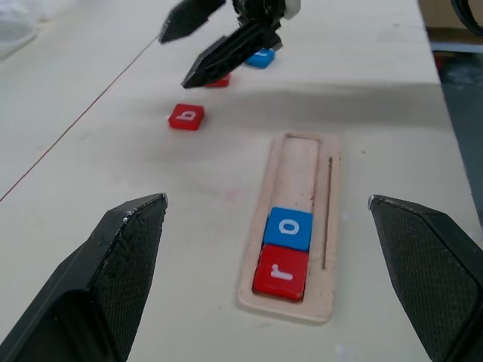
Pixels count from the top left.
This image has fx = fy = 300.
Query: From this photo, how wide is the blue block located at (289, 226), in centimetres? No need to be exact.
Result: roughly 3 cm
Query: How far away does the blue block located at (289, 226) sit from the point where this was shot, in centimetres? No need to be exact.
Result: roughly 21 cm
